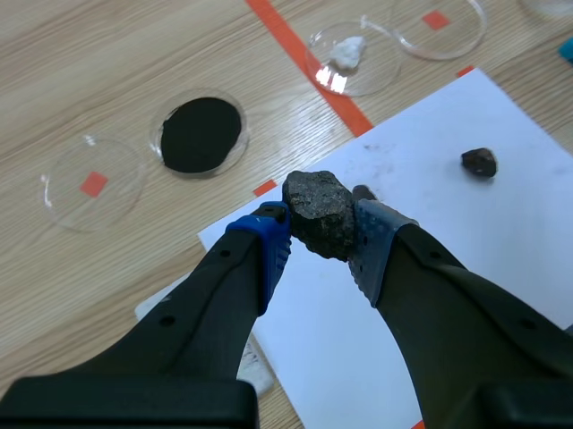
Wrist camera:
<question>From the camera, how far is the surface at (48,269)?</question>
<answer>293 millimeters</answer>
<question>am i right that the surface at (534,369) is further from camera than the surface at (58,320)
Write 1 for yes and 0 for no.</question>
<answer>0</answer>
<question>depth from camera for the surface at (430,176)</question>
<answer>299 millimeters</answer>
